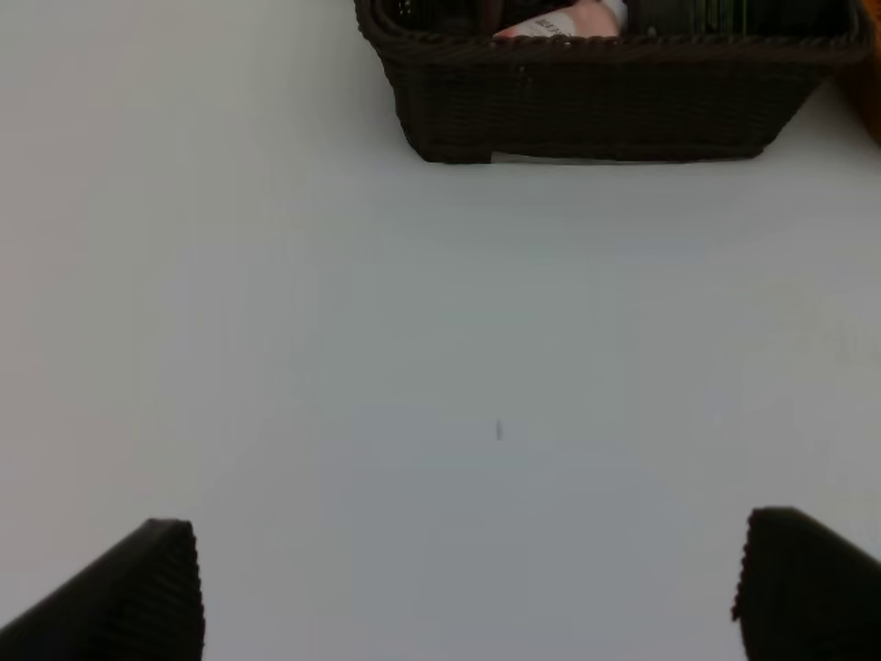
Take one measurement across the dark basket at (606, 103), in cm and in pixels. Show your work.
Real size ≈ 24.3 cm
Edges: (390, 81), (822, 81)
Size in the image = 822 − 390 = 432 px
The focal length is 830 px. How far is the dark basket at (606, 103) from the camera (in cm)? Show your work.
Depth = focal length × real size ÷ size in the image = 830 × 24.3 ÷ 432 = 46.7 cm
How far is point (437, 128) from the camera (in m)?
0.501
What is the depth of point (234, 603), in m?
0.362
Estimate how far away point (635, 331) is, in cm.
46.0
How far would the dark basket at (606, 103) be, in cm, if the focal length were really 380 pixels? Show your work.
Depth = focal length × real size ÷ size in the image = 380 × 24.3 ÷ 432 = 21.4 cm
